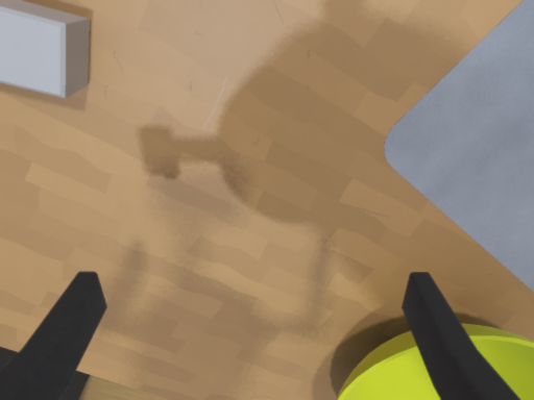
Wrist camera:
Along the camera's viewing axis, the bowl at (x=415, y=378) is 27 centimetres out.
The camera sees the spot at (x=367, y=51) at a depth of 17 centimetres.
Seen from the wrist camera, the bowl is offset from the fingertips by 11 centimetres right.
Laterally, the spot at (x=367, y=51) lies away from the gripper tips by 5 centimetres right.
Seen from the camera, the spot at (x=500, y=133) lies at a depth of 19 centimetres.
